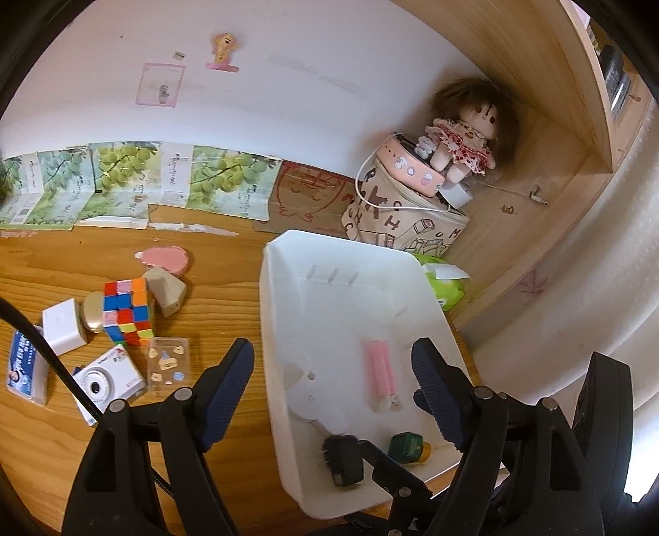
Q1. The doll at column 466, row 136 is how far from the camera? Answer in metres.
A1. 0.337 metres, roughly.

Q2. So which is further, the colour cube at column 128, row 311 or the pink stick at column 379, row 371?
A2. That would be the pink stick.

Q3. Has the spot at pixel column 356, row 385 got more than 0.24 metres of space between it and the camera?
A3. Yes

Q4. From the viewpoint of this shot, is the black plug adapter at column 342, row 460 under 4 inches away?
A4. No

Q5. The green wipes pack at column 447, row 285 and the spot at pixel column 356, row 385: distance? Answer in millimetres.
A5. Roughly 251 millimetres in a straight line.

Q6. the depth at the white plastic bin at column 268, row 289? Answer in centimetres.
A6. It's 25.3 centimetres away.

